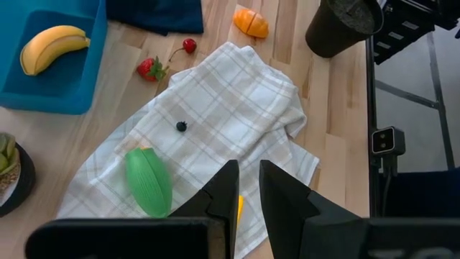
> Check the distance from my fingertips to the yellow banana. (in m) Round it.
~0.35 meters
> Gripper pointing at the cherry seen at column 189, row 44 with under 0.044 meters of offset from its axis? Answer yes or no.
no
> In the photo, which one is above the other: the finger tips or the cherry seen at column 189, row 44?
the cherry seen at column 189, row 44
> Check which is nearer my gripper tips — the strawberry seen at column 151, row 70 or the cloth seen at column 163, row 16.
the strawberry
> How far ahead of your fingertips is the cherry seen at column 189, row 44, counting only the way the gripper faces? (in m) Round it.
~0.32 meters
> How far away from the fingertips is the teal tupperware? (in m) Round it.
~0.34 meters
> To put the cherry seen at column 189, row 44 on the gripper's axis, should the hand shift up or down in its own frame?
up
